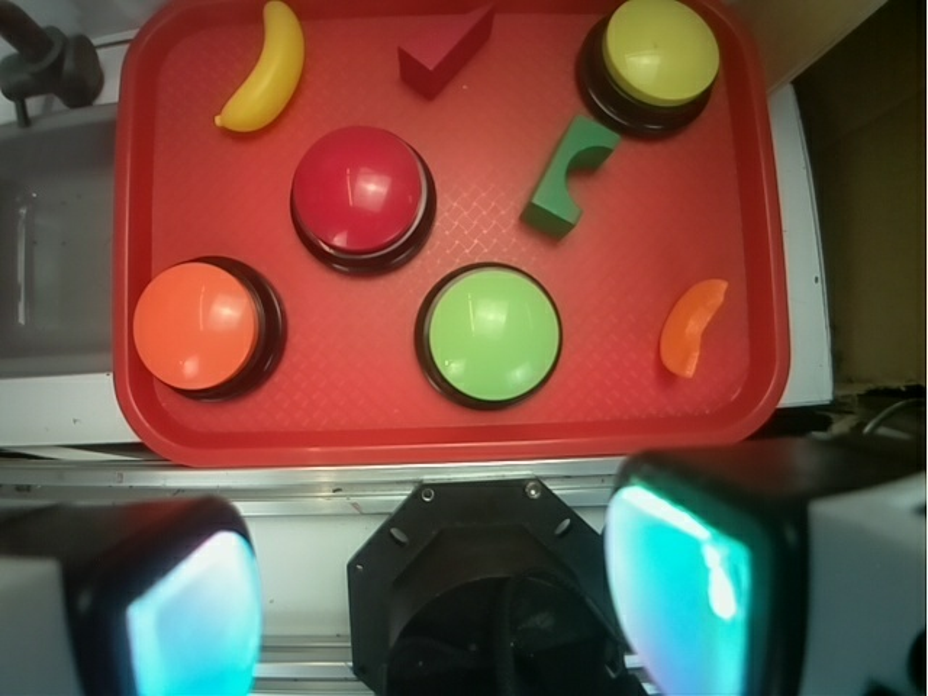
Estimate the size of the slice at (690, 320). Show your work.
Physical size ≈ 5.8 cm
Edges: (669, 372), (707, 280)
Size in the image = sqrt((707 - 669)^2 + (372 - 280)^2) = 100 px
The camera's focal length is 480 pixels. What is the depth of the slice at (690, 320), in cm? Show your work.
Distance from the camera = focal length * physical size / size in the image = 480 * 5.8 / 100 = 27.8 cm
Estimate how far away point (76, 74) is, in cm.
27.4
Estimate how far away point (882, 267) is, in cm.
26.2
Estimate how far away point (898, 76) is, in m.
0.237
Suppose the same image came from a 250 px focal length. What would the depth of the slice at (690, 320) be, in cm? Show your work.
Distance from the camera = focal length * physical size / size in the image = 250 * 5.8 / 100 = 14.5 cm
